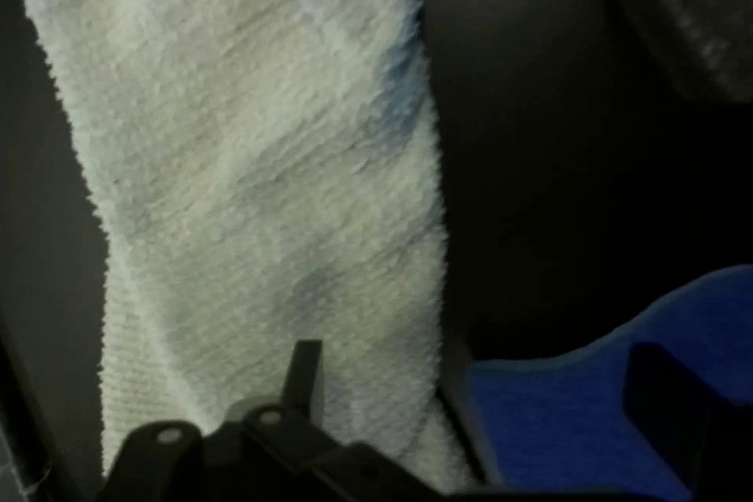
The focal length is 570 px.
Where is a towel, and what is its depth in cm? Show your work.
Pixel: (247, 103)
Edges: (108, 256), (442, 226)
Apparent size = sqrt((442 - 108)^2 + (256 - 226)^2) = 335 px
Real size ≈ 10.8 cm
Depth = focal length * real size / apparent size = 570 * 10.8 / 335 = 18.4 cm
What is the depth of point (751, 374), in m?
0.175
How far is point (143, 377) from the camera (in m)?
0.192
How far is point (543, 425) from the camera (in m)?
0.196
